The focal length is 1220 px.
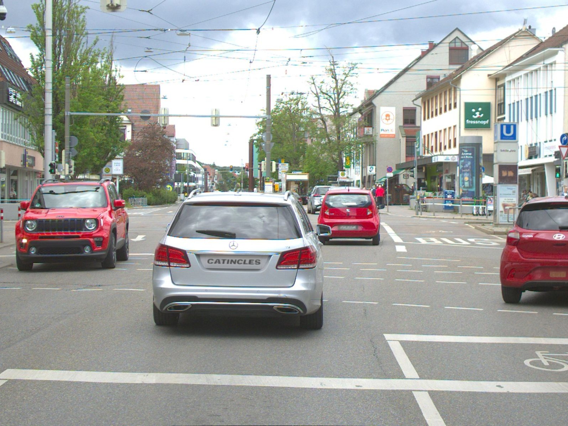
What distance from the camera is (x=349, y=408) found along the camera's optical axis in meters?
8.80

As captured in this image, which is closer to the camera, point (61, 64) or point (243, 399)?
point (243, 399)

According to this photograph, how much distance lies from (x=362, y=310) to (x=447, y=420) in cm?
697

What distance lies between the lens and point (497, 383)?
1006cm

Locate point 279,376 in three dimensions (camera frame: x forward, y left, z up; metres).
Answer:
(10.04, 0.03, -1.34)

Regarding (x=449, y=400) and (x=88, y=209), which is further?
(x=88, y=209)

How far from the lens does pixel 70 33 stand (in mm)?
76525

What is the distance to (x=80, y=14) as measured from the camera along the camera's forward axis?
76.3 m

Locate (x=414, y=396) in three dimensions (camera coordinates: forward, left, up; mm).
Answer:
(9249, -988, -1384)

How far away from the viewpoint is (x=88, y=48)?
248ft

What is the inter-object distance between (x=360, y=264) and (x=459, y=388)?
14.5 metres

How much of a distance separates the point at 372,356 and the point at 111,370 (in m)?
2.60

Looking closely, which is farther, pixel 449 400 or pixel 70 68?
pixel 70 68

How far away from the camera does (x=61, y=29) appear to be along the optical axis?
71.7 metres

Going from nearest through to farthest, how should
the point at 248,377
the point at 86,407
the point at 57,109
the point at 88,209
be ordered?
the point at 86,407 < the point at 248,377 < the point at 88,209 < the point at 57,109

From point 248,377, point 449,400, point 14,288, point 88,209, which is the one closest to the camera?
point 449,400

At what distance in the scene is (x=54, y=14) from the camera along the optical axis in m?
75.5

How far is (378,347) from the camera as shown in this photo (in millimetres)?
12028

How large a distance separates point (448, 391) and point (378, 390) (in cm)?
54

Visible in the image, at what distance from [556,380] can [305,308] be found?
2636 mm

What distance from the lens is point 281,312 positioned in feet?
38.8

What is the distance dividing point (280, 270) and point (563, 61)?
67.1 meters

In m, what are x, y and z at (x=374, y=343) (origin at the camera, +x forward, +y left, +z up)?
(12.39, -0.92, -1.32)
